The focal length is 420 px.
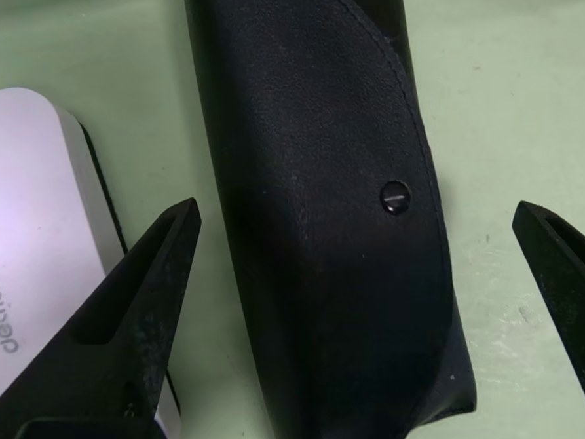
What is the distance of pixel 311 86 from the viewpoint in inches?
4.68

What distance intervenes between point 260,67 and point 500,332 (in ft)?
0.418

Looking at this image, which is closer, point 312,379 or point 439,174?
point 312,379

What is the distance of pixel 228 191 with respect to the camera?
12.8 centimetres

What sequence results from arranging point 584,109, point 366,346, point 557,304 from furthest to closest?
point 584,109, point 366,346, point 557,304

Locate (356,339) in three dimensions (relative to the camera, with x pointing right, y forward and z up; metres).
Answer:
(0.018, 0.118, -0.034)

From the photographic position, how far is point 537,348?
0.153m

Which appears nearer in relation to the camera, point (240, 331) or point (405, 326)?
point (405, 326)

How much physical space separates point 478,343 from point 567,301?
7.3cm

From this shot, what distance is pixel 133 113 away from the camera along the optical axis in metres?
0.157

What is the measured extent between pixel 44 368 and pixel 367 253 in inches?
3.13

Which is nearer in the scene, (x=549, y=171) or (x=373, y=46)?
(x=373, y=46)

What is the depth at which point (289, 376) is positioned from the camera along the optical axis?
0.405 ft

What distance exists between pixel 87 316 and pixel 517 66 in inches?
6.37

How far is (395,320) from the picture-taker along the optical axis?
0.120m

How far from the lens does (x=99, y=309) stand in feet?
0.272

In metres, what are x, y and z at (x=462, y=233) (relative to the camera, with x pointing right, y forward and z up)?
(0.064, 0.154, -0.005)

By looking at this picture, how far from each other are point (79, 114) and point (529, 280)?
177 mm

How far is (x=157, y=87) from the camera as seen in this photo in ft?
0.515

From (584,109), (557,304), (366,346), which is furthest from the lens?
(584,109)

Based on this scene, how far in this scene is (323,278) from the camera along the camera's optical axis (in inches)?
4.62

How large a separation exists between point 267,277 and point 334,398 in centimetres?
3.9

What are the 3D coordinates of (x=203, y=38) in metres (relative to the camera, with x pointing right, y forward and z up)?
(-0.025, 0.122, 0.051)
